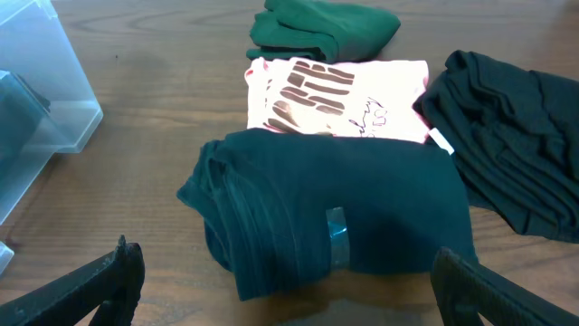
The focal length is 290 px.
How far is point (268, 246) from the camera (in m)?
0.195
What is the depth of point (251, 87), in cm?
30.6
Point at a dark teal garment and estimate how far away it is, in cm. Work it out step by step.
Position in the image: (266, 184)
Endpoints: (205, 221), (461, 181)
Size in the image = sqrt((461 - 205)^2 + (221 - 181)^2) = 259 px
Actual size ≈ 18.7 cm
Depth = focal length * actual size / size in the image = 290 * 18.7 / 259 = 20.9 cm
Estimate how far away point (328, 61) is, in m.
0.307
